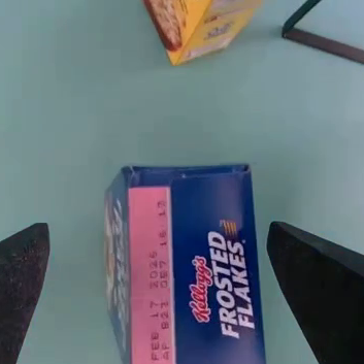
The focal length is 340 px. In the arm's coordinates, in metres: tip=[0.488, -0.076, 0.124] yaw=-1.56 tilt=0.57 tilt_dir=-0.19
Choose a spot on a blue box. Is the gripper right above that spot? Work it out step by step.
Blue box: pixel (189, 269)
Where the gripper would land: (178, 240)
Gap right in the picture ≈ 0.001 m
Gap up in the picture ≈ -0.008 m
Picture right, in the arm's axes = (cos(yaw), sin(yaw)) = (cos(-1.56), sin(-1.56)) = (0.011, -1.000)
Picture up, in the arm's axes = (-sin(yaw), cos(yaw)) = (1.000, 0.011)
Move = gap right × picture right + gap up × picture up = 0.001 × (0.011, -1.000) + (-0.008) × (1.000, 0.011) = (-0.008, -0.001) m
New position = tip + move = (0.488, -0.076) + (-0.008, -0.001) = (0.480, -0.077) m
Distance to move = √((-0.008)² + (-0.001)²) = 0.008 m
Lined up (within 0.02 m)? 0.008 < 0.02, so yes
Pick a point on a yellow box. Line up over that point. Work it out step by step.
Yellow box: pixel (202, 25)
Where the gripper would land: (178, 240)
Gap right in the picture ≈ 0.029 m
Gap up in the picture ≈ 0.122 m
Picture right, in the arm's axes = (cos(yaw), sin(yaw)) = (cos(-1.56), sin(-1.56)) = (0.011, -1.000)
Picture up, in the arm's axes = (-sin(yaw), cos(yaw)) = (1.000, 0.011)
Move = gap right × picture right + gap up × picture up = 0.029 × (0.011, -1.000) + 0.122 × (1.000, 0.011) = (0.122, -0.028) m
New position = tip + move = (0.488, -0.076) + (0.122, -0.028) = (0.610, -0.104) m
Distance to move = √(0.122² + (-0.028)²) = 0.125 m
Lined up already (within 0.02 m)? 0.125 ≥ 0.02, so no
